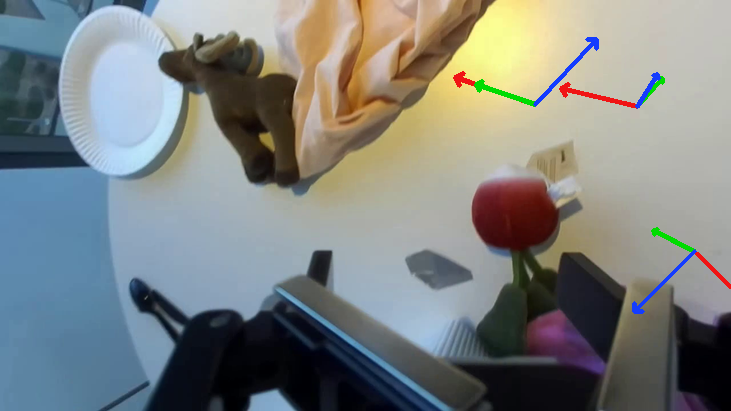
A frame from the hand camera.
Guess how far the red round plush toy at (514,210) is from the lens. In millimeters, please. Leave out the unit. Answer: 382
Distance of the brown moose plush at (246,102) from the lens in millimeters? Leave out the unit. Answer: 474
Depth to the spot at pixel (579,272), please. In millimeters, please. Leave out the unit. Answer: 134
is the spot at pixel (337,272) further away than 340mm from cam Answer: Yep
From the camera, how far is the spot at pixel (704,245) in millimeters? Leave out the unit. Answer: 381
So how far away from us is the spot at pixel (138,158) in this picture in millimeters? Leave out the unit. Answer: 592
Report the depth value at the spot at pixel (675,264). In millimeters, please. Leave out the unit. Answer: 391
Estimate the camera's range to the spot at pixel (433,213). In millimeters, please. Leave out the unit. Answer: 470
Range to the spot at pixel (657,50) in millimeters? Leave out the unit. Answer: 378
